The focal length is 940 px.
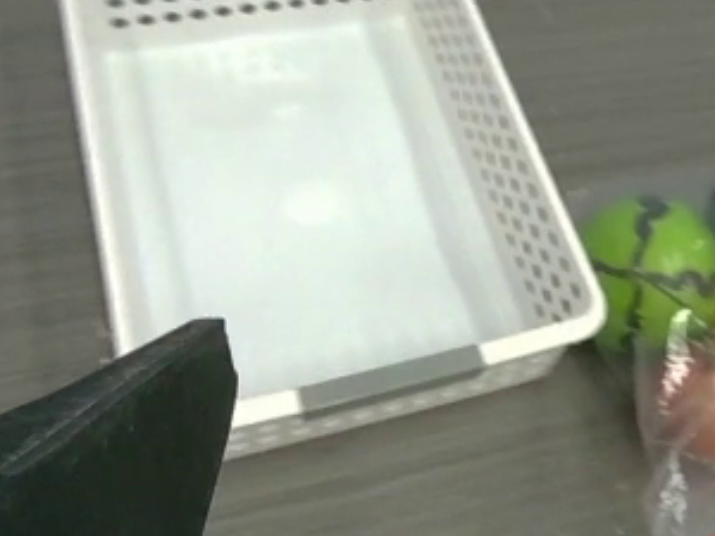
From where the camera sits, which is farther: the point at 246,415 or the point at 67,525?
the point at 246,415

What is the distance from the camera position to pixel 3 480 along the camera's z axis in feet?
0.299

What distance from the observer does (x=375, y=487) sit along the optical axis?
0.457 m

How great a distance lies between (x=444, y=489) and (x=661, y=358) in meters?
0.123

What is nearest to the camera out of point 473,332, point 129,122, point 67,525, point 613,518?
point 67,525

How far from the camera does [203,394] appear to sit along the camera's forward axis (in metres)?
0.141

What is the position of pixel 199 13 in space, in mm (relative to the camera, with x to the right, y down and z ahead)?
(-92, -152, 574)

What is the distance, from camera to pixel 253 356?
0.485 m

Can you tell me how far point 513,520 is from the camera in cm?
45.1

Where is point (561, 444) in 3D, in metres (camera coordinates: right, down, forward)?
(0.104, 0.090, 0.471)

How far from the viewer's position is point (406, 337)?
494 millimetres

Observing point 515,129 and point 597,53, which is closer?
point 515,129

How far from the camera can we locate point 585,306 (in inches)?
16.67

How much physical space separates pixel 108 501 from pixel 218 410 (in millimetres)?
38

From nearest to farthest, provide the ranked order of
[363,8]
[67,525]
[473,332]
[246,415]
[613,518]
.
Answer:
[67,525] → [246,415] → [613,518] → [473,332] → [363,8]

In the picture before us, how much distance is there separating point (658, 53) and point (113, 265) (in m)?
0.391

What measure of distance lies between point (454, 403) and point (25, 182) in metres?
0.259

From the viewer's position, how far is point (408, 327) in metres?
0.496

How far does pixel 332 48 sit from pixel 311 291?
0.563ft

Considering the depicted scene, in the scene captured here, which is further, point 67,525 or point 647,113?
point 647,113

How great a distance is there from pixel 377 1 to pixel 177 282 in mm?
225

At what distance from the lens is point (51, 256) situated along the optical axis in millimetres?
512

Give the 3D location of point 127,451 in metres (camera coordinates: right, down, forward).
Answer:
(-0.026, 0.021, 0.116)
